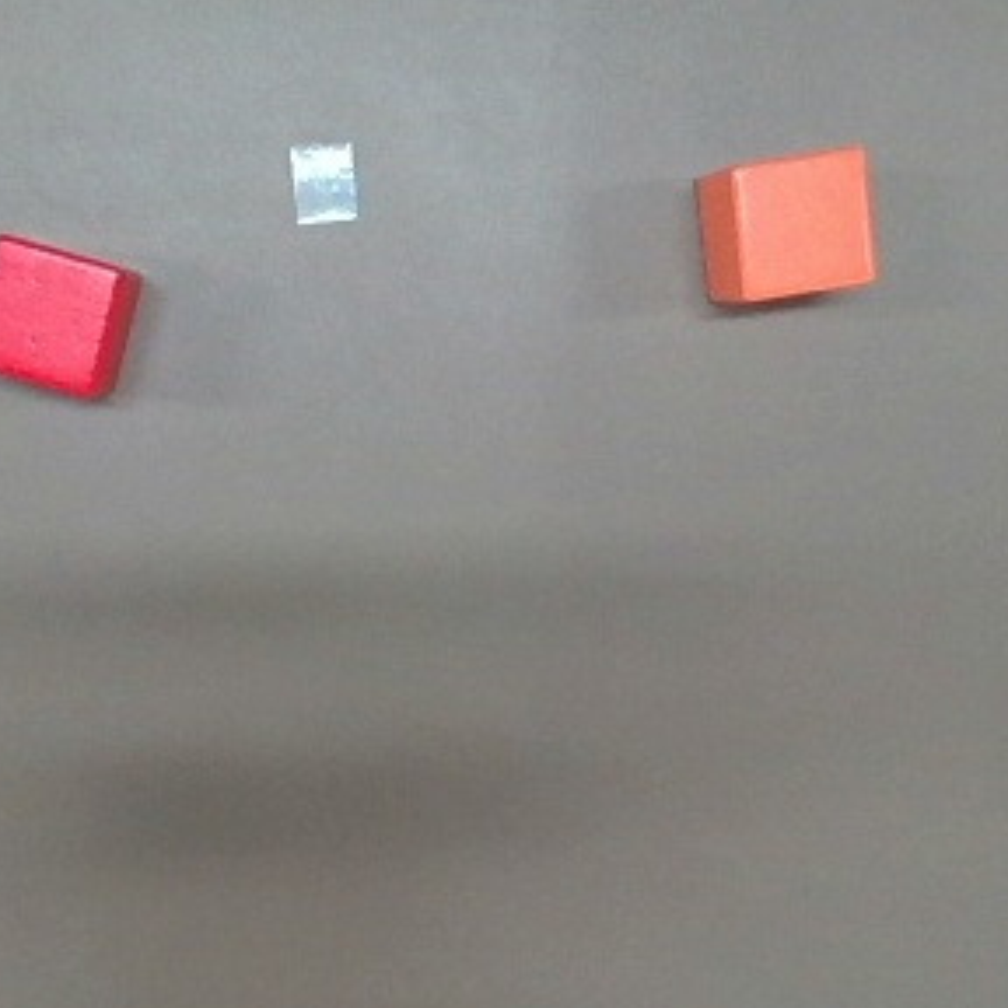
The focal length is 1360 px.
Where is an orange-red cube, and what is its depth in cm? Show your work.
Position in the image: (782, 229)
Edge pixels: (702, 240), (872, 218)
Span in the image = sqrt((872 - 702)^2 + (240 - 218)^2) = 171 px
Actual span: about 6.3 cm
Depth = focal length * actual span / span in the image = 1360 * 6.3 / 171 = 50.1 cm
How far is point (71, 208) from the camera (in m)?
0.537
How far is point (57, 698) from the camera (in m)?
0.573
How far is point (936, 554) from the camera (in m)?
0.569
